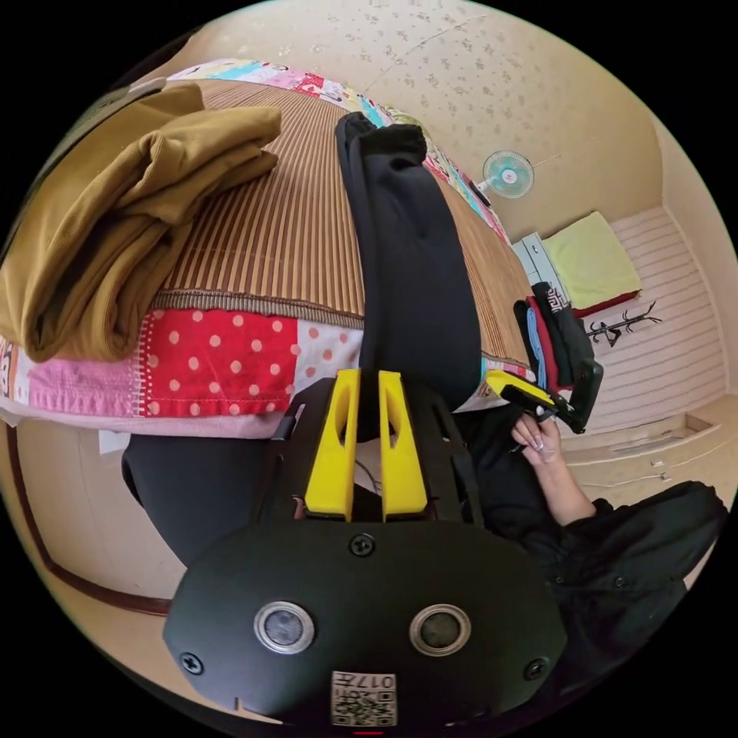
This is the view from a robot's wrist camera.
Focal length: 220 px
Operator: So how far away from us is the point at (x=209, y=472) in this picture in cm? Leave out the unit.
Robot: 13.2
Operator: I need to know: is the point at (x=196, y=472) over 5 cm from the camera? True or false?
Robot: True
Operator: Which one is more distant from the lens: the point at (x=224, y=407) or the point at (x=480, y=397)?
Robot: point at (x=480, y=397)
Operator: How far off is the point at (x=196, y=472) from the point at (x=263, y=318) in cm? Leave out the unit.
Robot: 13.7
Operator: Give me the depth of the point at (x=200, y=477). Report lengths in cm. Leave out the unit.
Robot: 12.6
